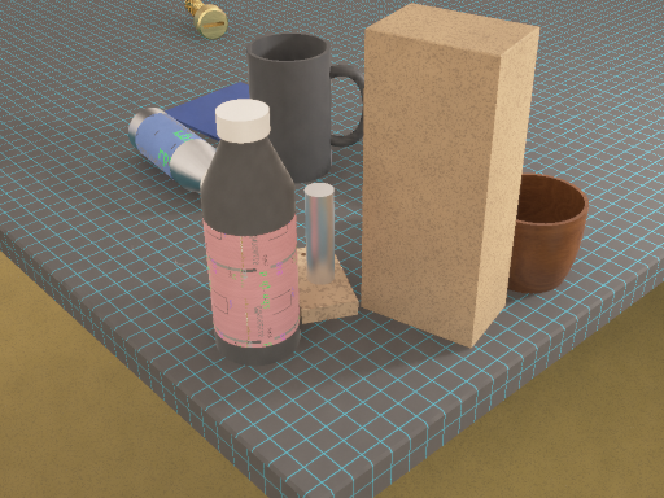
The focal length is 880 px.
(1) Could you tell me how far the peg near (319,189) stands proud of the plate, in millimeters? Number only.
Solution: 70
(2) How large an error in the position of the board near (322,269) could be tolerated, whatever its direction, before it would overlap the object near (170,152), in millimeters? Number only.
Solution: 91
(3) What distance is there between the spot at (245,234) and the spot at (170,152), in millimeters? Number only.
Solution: 254
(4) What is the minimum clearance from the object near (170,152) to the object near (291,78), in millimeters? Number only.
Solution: 32
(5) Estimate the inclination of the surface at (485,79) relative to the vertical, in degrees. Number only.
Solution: 0
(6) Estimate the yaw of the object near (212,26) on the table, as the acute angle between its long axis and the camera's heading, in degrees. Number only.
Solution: 24
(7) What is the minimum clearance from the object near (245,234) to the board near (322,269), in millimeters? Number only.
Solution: 5
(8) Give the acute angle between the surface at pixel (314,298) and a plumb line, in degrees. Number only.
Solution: 90
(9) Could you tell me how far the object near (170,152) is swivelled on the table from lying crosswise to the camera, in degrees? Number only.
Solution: 54
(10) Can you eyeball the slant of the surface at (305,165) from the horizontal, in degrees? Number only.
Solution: 90
